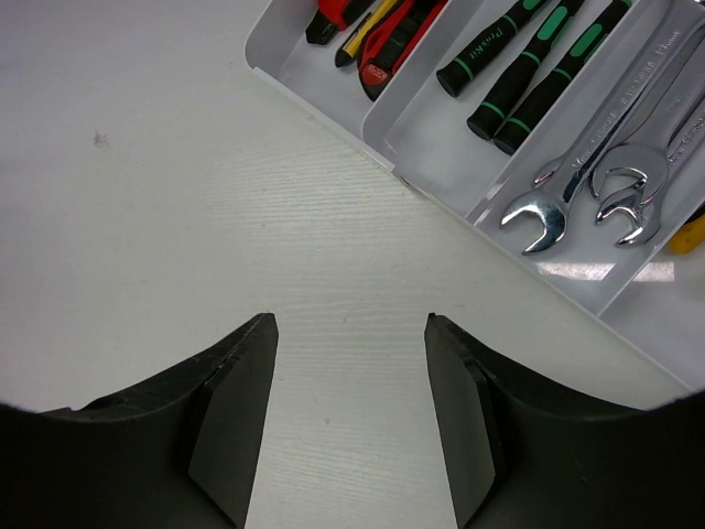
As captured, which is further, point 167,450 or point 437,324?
point 437,324

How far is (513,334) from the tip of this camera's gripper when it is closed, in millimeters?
139

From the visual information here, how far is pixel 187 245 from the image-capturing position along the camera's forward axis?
332mm

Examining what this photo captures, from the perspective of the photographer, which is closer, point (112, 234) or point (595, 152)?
point (595, 152)

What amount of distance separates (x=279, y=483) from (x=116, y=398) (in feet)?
0.83

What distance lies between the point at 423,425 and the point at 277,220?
16.6 centimetres

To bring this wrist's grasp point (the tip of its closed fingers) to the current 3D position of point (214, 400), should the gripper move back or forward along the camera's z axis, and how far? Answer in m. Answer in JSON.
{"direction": "back", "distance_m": 0.063}

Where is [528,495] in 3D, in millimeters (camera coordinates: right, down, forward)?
(26, 34, 63)

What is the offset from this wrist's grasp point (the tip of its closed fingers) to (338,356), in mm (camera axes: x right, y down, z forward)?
(-7, 41, 136)

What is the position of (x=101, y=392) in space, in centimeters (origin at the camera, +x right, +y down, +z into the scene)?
(-20.5, 10.8, 35.7)

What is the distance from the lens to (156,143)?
0.35 metres

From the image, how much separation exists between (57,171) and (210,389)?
398 millimetres

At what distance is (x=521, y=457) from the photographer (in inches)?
2.47

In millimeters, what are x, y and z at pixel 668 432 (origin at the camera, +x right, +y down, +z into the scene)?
(28, 15, 38)

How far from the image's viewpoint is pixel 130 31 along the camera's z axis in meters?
0.36

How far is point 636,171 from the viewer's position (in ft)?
0.73

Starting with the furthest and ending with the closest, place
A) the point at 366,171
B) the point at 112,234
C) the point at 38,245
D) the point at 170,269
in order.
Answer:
the point at 38,245 → the point at 112,234 → the point at 170,269 → the point at 366,171

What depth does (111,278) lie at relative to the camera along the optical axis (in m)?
0.36

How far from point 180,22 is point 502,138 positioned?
0.904ft

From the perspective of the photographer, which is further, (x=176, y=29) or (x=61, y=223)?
(x=61, y=223)

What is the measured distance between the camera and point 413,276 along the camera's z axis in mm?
270

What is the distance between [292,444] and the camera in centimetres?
29.4

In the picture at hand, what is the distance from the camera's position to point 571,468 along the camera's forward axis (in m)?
0.05

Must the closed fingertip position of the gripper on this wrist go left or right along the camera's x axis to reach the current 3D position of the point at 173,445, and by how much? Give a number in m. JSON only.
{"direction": "left", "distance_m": 0.028}

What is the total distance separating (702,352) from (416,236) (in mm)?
158

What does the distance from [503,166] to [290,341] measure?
0.574ft

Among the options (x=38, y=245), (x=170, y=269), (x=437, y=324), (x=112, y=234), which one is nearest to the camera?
(x=437, y=324)
